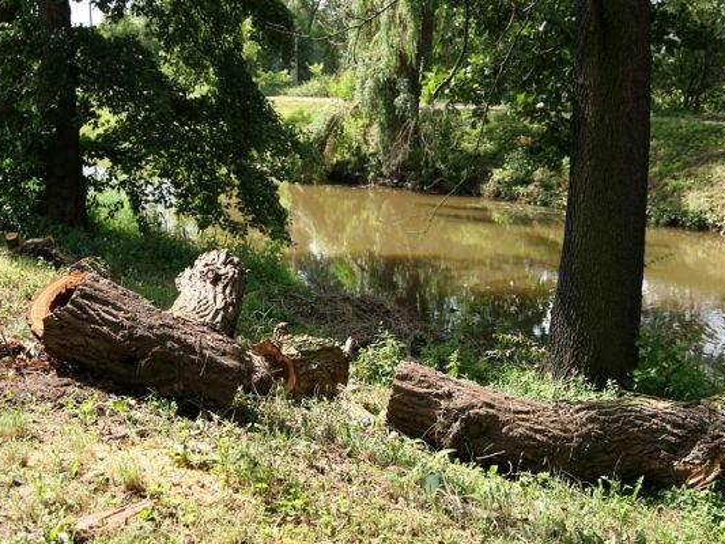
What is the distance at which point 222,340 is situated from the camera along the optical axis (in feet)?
18.0

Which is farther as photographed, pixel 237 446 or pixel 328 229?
pixel 328 229

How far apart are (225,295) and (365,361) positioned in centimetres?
180

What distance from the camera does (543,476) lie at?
5.32 meters

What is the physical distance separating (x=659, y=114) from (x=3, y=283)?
26.1 meters

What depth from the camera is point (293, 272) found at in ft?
44.9

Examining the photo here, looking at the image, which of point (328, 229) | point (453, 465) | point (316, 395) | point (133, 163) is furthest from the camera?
point (328, 229)

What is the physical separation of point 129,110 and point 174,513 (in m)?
8.65

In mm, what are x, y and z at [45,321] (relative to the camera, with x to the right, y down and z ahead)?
(-2102, 329, 5224)

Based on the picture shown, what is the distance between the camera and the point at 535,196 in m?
25.8

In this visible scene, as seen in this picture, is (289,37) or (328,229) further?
(328,229)

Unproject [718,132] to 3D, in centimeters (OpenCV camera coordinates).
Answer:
(1115, -436, 2478)

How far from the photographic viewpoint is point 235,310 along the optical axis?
673 cm

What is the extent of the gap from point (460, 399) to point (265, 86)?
47.1 meters

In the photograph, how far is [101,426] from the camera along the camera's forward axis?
4.72 meters

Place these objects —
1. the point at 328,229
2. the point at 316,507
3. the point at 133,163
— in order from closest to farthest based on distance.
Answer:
the point at 316,507 → the point at 133,163 → the point at 328,229

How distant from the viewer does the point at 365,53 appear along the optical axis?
24.2m

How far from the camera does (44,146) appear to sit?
36.2 feet

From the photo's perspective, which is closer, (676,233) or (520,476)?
(520,476)

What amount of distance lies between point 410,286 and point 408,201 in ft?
37.3

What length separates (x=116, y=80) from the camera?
11.0 meters

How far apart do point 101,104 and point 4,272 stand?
423 centimetres

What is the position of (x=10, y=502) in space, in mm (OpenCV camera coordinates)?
(-1693, 1108, 3783)
